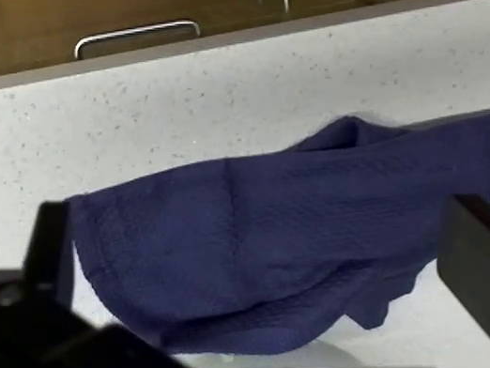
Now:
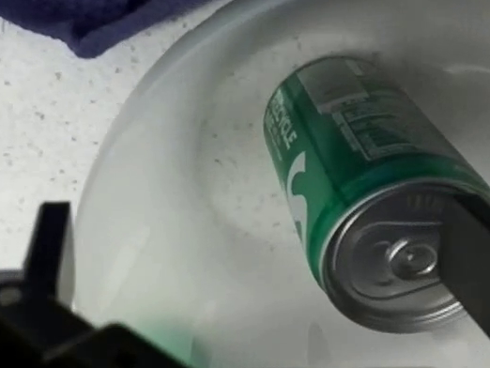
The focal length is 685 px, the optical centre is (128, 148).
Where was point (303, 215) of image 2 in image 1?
out of view
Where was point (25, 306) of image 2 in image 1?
on the gripper
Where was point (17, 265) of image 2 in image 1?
out of view
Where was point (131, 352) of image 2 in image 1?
on the gripper
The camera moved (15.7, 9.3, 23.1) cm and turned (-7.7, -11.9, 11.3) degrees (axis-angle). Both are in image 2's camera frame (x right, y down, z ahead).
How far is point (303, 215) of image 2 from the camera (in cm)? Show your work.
Match in image 1: out of view, so can't triangulate
Depth by eye ≈ 21.7 cm
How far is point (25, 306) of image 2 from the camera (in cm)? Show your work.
Match in image 1: it moves with the camera, so can't triangulate
Depth by eye ≈ 10.8 cm
